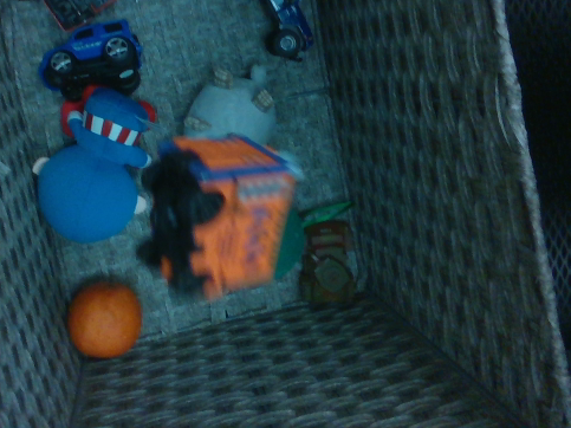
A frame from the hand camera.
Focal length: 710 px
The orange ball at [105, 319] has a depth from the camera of 43 cm.
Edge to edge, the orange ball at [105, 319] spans 5 cm.
